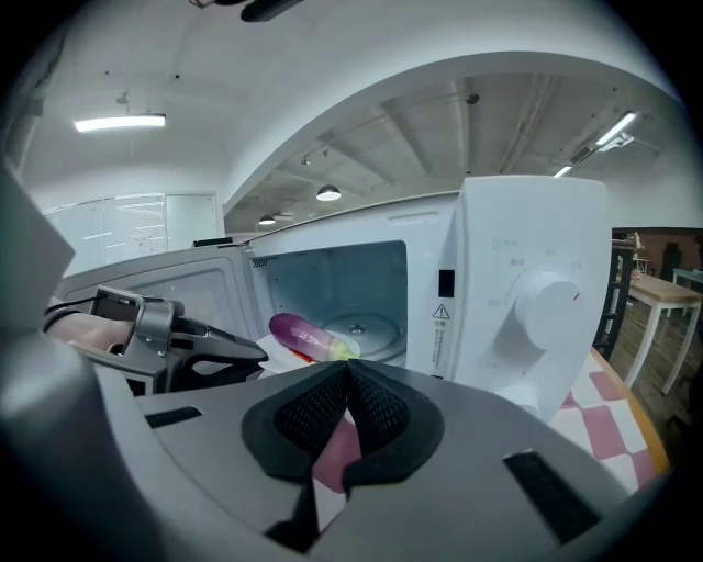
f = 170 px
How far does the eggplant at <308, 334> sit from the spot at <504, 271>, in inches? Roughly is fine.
around 8 in
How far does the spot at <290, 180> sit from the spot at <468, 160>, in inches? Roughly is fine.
around 194 in
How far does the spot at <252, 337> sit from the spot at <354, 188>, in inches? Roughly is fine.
around 218 in
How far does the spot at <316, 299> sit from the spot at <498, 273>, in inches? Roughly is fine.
around 17 in
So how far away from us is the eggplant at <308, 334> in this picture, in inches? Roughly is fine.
around 8 in
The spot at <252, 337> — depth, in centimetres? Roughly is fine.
around 29 cm
